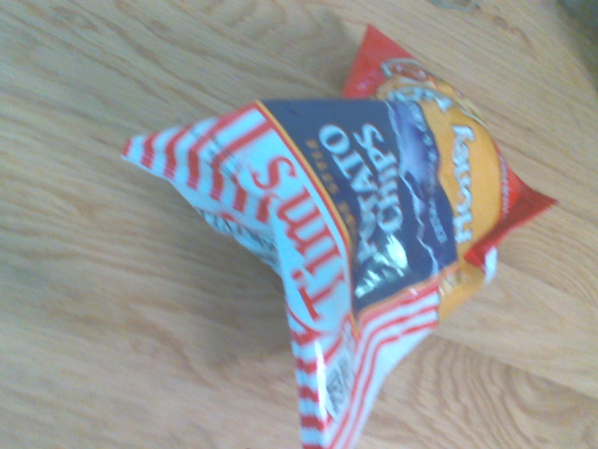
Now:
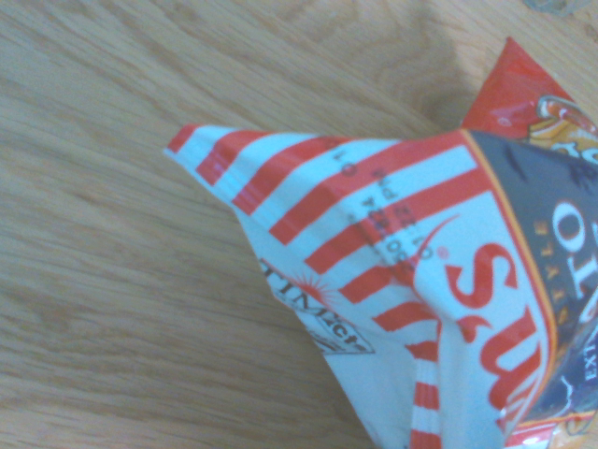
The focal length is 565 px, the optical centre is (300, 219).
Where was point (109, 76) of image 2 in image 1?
[111, 67]
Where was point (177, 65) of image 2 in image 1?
[154, 59]
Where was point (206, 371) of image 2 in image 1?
[180, 248]
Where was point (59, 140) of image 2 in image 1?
[81, 106]
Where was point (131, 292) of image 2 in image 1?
[129, 197]
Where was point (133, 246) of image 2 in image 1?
[129, 170]
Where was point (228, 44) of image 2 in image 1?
[189, 44]
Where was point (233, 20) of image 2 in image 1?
[193, 28]
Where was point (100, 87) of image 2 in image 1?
[105, 74]
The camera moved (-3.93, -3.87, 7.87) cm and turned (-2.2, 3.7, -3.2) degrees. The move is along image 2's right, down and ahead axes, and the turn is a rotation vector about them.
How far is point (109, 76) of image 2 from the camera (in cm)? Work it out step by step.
Same point in image 1: (111, 67)
Lens distortion: small
Corrected for the turn = (111, 67) rotated by (2.2, -3.7, 3.2) degrees = (77, 28)
Parallax in y = 28 - 76 = -48 px
Pixels from centre = 28 - 219 = -191 px
Depth = (focal length × move down - pixels from centre × move ahead) / parallax = (565 × (-3.87) - (-191) × 7.87) / (-48) = (-2186.55 - (-1503.17)) / (-48) = -683.38 / (-48) = 14.2 cm
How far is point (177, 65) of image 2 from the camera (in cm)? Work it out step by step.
Same point in image 1: (154, 59)
Lens distortion: small
Corrected for the turn = (154, 59) rotated by (2.2, -3.7, 3.2) degrees = (122, 23)
Parallax in x = 122 - 177 = -55 px
Pixels from centre = 122 - 300 = -178 px
Depth = (focal length × move right - pixels from centre × move ahead) / parallax = (565 × (-3.93) - (-178) × 7.87) / (-55) = (-2220.45 - (-1400.86)) / (-55) = -819.59 / (-55) = 14.9 cm
